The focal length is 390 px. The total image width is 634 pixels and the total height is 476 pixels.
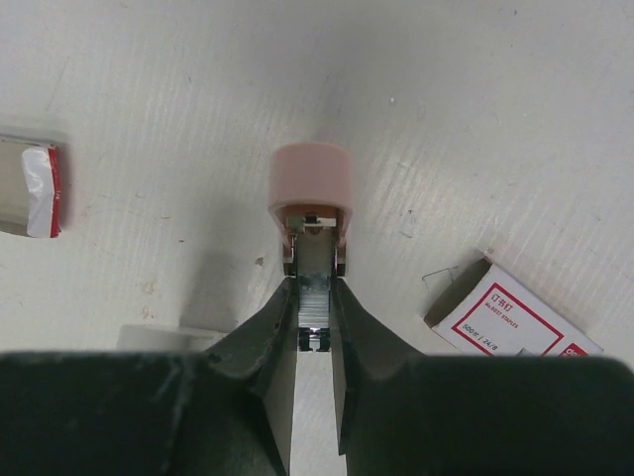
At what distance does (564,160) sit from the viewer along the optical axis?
6.16 inches

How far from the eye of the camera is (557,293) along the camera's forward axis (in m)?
0.172

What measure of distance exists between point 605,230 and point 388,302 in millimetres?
98

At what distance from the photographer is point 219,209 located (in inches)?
6.49

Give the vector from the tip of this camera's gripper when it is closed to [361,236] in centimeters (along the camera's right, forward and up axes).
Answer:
(2.0, 1.8, 1.9)

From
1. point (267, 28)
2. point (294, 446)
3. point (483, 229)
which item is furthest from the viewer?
point (294, 446)

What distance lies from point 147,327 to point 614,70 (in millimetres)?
225

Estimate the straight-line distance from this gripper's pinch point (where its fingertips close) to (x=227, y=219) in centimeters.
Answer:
4.9

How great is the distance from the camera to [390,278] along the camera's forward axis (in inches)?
6.77

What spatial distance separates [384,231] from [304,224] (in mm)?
56

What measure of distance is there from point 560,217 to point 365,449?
14.3cm

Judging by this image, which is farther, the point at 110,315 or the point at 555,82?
the point at 110,315

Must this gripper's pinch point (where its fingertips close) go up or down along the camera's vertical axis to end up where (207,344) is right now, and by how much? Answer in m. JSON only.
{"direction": "down", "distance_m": 0.032}

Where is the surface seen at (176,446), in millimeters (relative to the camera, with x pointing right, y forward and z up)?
(-12, 32, -17)

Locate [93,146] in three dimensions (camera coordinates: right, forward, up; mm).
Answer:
(-93, 158, 39)

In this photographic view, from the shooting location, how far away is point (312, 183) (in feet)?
0.313

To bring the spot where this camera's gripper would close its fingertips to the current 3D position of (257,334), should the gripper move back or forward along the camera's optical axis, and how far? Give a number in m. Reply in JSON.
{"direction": "back", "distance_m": 0.059}

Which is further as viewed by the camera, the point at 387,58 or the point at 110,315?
the point at 110,315

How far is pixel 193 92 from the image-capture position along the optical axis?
0.152m

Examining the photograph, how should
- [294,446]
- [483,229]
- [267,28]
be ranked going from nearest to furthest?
[267,28] → [483,229] → [294,446]

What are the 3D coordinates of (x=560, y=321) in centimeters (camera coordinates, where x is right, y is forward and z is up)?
(10.3, 16.3, -3.5)

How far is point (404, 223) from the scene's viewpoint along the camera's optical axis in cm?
16.5

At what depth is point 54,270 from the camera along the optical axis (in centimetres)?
17.4

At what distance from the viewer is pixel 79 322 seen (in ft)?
0.594

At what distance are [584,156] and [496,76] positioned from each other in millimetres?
50

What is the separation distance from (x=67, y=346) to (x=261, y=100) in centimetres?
14.9
